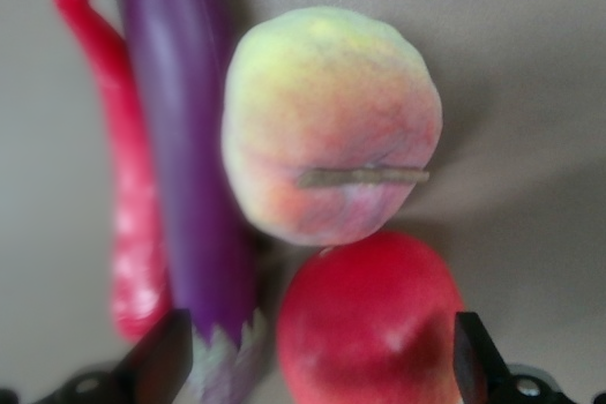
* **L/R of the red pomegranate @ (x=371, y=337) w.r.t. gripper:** right
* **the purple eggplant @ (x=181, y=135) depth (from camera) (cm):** 16.4
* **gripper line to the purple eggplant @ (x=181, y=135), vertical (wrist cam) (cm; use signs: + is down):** -6.8
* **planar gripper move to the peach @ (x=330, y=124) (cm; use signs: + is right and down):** (0.4, -7.4)
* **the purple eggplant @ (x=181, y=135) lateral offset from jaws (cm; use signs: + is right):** -5.3
